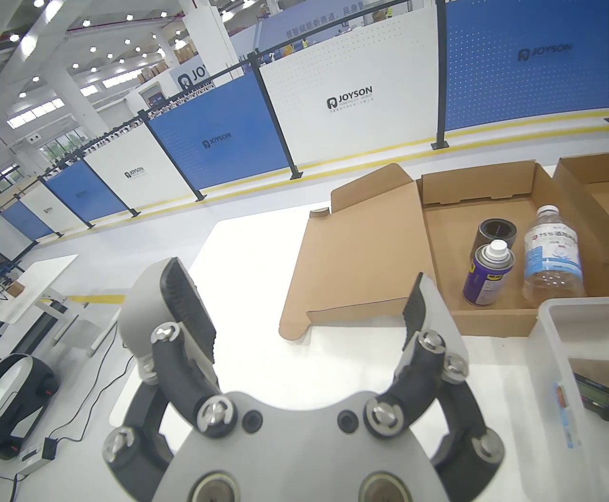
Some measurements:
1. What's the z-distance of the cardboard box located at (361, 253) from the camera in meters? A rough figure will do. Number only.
0.4
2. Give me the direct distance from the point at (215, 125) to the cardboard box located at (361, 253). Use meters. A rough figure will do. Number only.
2.7
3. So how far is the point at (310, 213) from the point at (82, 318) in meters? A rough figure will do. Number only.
2.7
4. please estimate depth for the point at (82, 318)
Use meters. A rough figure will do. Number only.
2.1
